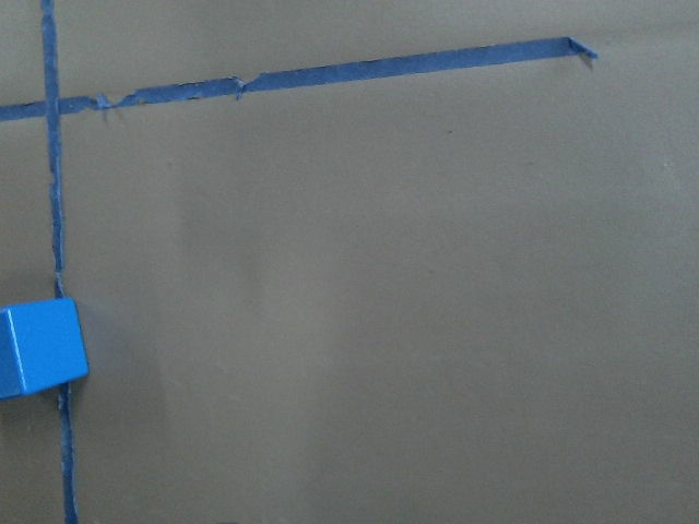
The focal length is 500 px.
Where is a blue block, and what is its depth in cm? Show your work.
Location: (42, 349)
Edges: (33, 302), (45, 389)
Size in the image = √((45 - 33)² + (389 - 302)²) = 88 px
Physical size ≈ 4.9 cm
Distance from the camera = focal length · physical size / size in the image = 500 · 4.9 / 88 = 27.8 cm
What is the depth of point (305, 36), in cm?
28.4
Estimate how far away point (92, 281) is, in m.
0.316
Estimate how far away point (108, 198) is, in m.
0.312
